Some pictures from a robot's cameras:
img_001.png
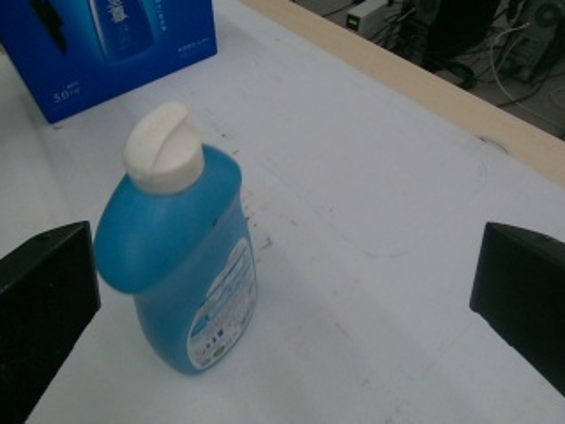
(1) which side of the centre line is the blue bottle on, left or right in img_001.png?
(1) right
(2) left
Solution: 2
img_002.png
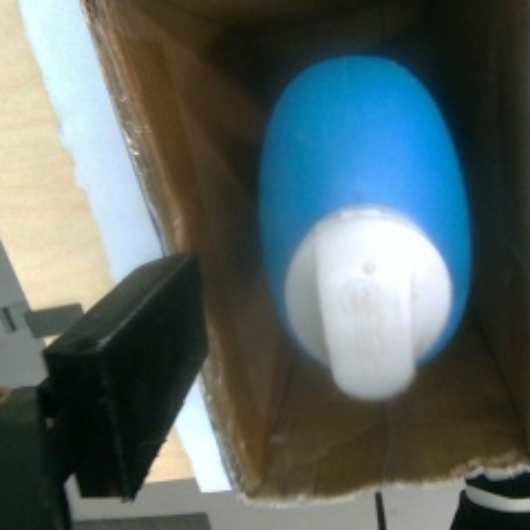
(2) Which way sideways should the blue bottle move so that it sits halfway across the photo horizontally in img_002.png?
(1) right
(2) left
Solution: 2
